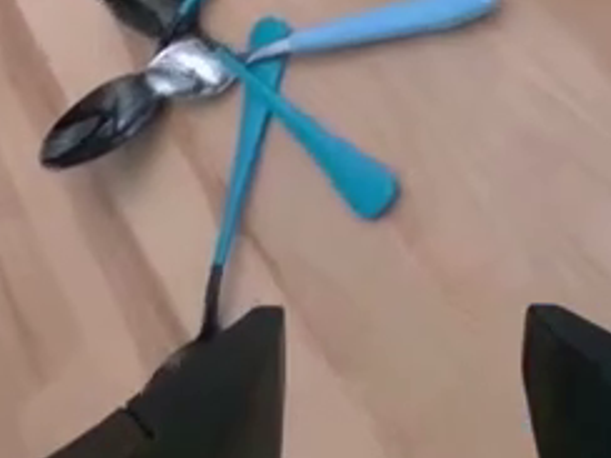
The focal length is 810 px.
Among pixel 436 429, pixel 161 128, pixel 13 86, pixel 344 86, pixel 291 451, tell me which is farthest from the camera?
pixel 13 86

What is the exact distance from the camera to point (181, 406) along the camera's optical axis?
7.5 cm

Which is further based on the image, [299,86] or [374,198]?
[299,86]

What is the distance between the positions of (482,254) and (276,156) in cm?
9.7

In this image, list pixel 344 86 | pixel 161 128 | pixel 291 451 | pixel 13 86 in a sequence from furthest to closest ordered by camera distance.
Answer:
pixel 13 86
pixel 161 128
pixel 344 86
pixel 291 451

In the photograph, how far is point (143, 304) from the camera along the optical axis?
347 mm

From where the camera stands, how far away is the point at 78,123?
359mm

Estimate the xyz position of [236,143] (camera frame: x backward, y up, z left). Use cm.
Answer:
(-34.5, 3.6, 2.9)

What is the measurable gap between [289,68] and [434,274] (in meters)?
0.11

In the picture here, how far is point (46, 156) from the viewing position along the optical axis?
0.36 meters

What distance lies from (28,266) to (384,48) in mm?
194

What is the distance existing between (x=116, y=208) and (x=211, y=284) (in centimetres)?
6.9

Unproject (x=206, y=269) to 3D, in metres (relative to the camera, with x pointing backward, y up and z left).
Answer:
(-0.337, -0.016, 0.041)

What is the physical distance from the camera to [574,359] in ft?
0.29

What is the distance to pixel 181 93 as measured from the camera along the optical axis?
0.36 meters

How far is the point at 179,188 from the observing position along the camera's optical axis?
35.4 cm

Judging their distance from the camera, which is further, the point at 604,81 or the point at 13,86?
the point at 13,86

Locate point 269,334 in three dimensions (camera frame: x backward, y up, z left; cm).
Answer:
(-9.6, -1.2, 0.4)

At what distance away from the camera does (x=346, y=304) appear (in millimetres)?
304

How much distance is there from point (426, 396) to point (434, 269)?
1.77 inches

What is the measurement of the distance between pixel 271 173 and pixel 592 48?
0.13 m

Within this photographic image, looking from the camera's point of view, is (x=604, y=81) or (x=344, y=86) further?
(x=344, y=86)

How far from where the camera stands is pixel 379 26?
32.0cm
